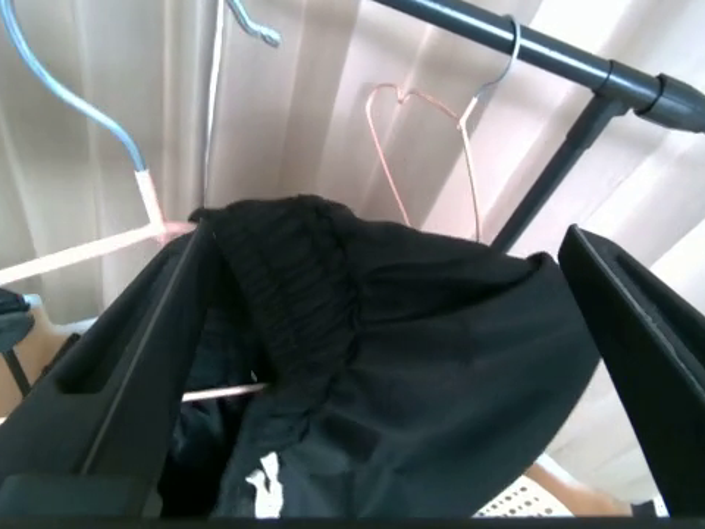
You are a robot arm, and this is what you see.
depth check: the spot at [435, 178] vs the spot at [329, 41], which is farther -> The spot at [435, 178].
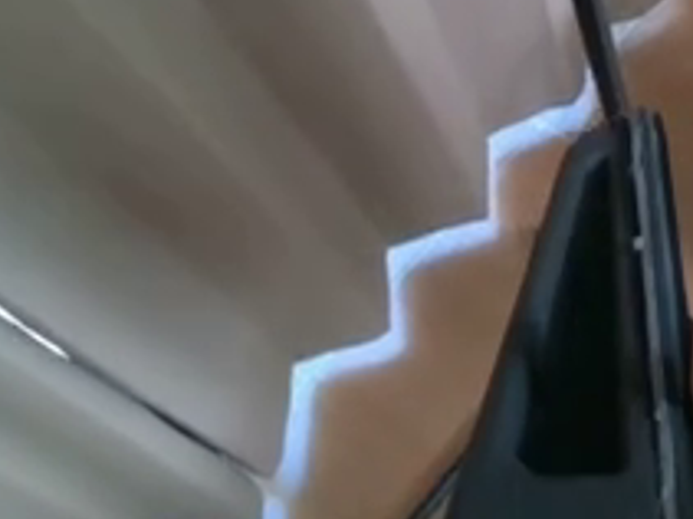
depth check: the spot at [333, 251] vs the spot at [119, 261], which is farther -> The spot at [333, 251].
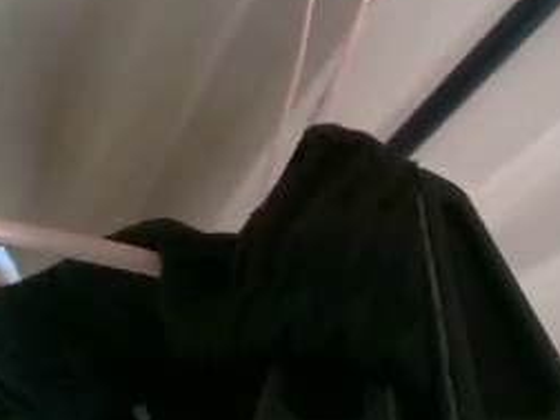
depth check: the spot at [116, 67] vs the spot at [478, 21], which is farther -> The spot at [116, 67].
